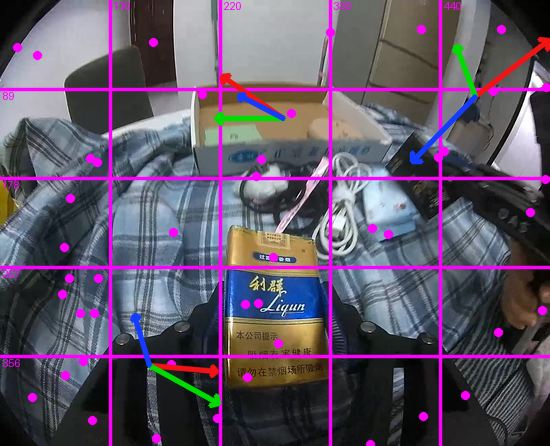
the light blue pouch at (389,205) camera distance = 163 mm
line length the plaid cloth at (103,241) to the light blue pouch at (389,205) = 235 mm
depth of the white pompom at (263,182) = 171 mm
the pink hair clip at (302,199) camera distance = 169 mm
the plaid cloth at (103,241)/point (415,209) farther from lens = point (415,209)
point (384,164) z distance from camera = 256 mm
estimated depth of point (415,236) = 180 mm
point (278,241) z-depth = 123 mm
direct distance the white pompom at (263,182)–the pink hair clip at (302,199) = 35 mm
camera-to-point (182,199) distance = 185 mm
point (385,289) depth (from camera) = 132 mm
